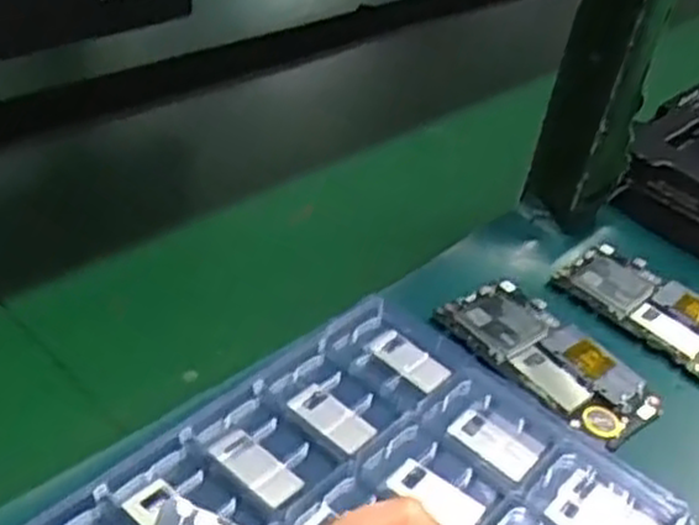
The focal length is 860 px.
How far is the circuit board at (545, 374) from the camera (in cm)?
49.2
